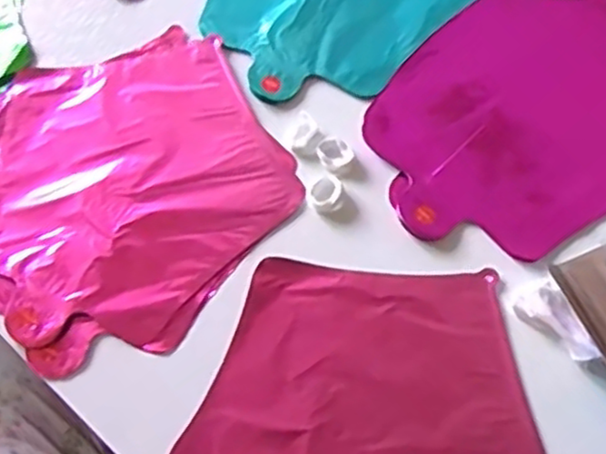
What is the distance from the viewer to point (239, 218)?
0.518 meters

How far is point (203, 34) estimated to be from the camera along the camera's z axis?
58.5 cm

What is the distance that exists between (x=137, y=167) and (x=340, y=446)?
25.2cm

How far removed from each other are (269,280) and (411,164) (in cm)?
13.9

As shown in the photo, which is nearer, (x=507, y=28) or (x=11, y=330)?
(x=11, y=330)

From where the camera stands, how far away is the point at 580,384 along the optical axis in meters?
0.477

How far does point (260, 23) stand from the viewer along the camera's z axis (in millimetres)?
584

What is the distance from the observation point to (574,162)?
0.542 m

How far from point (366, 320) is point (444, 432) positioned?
9.0cm

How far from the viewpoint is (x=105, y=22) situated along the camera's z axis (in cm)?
58.9

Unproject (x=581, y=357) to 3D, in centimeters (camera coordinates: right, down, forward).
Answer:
(18.4, 8.6, 47.2)

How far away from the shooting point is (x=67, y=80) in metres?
0.564

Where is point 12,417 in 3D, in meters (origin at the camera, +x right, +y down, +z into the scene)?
(-0.274, 0.179, 0.651)

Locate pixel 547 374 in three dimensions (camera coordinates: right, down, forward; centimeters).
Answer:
(16.4, 9.9, 47.7)

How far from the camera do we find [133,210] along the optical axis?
51.9 centimetres

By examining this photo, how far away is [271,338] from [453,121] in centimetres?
22.0

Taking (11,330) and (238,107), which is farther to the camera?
(238,107)

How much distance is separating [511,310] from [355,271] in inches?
4.34

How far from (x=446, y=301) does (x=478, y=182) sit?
96mm

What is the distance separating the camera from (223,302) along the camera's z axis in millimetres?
496

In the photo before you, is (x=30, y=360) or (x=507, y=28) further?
(x=507, y=28)
